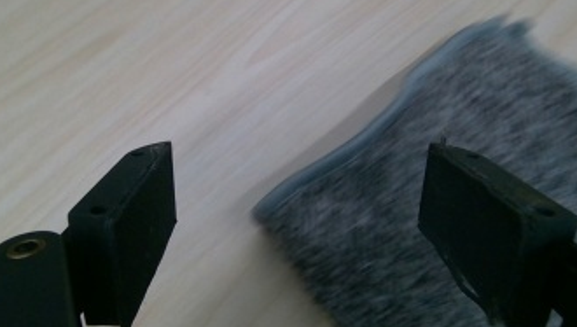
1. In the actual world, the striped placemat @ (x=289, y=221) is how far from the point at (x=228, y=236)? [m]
no striped placemat in view
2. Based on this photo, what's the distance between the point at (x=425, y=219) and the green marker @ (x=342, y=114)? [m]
no green marker in this image
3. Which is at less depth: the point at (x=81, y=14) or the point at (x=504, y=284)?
the point at (x=504, y=284)
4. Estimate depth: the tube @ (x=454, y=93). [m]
no tube visible
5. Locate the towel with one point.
(x=380, y=210)
